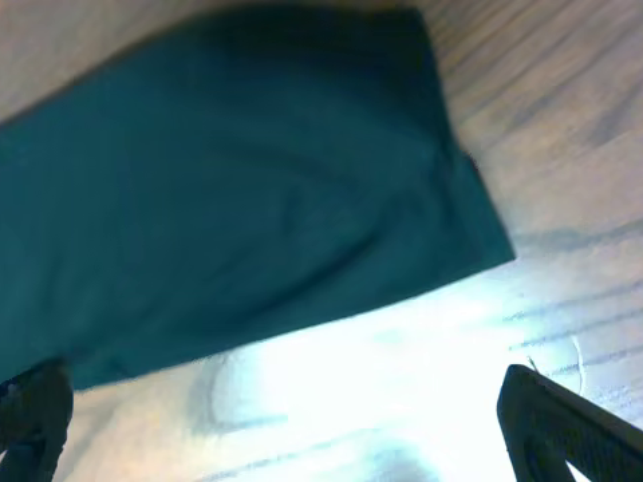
L/R of the dark fabric at pixel (232, 196) w.r.t. gripper: left
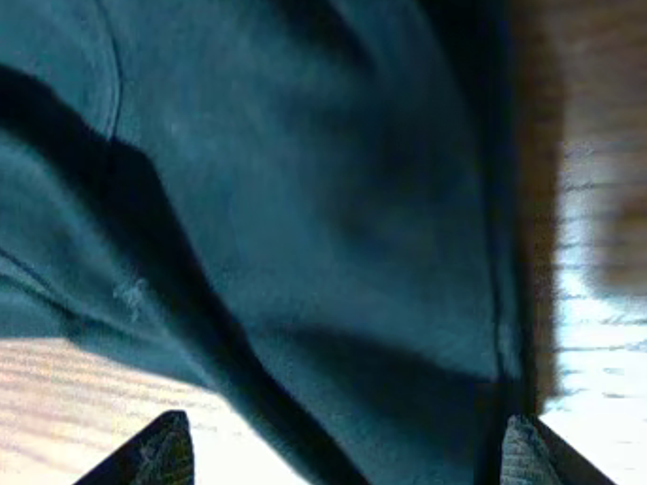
L/R of the long black soft-fabric trousers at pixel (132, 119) w.r.t. gripper: left
